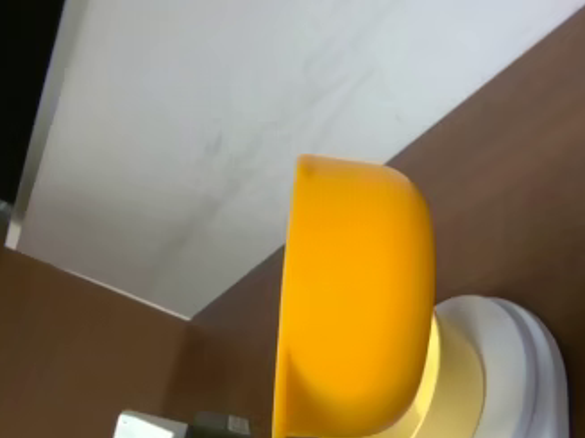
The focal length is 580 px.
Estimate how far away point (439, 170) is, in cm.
56.6
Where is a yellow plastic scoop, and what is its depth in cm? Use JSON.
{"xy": [355, 319], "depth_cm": 10.3}
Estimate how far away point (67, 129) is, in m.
0.765
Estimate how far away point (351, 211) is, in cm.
11.0
